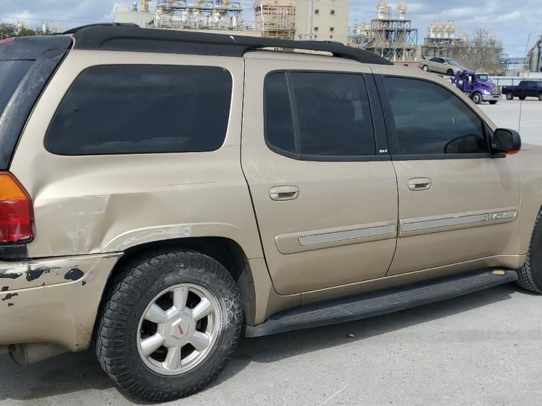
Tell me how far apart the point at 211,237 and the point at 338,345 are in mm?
1338

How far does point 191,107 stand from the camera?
3.62 meters

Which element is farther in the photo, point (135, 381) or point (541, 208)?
point (541, 208)

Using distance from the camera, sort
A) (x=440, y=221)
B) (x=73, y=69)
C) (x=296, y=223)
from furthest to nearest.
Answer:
(x=440, y=221) → (x=296, y=223) → (x=73, y=69)

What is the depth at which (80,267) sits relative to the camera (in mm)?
3184

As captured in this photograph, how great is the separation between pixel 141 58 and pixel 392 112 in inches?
69.2

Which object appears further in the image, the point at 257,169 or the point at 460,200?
the point at 460,200

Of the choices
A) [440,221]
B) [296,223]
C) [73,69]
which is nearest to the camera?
[73,69]

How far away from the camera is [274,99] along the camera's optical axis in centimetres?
393

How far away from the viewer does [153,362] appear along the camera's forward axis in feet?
11.5

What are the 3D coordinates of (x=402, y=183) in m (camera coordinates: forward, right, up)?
(4.35, 0.82, 0.12)

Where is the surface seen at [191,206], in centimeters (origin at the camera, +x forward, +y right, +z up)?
(347, -40, -2)

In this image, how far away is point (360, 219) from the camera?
13.6 feet

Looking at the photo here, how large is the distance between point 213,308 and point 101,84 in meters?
1.30

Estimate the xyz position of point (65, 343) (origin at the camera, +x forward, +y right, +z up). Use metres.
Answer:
(3.26, -0.99, -0.68)

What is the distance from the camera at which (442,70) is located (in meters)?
5.51

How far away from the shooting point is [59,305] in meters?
3.16

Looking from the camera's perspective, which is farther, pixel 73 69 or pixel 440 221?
pixel 440 221

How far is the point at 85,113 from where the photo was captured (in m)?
3.28

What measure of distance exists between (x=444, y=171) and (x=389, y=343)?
119 centimetres

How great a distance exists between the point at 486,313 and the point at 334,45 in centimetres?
228

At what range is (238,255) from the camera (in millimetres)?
3754

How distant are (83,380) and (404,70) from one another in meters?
2.84
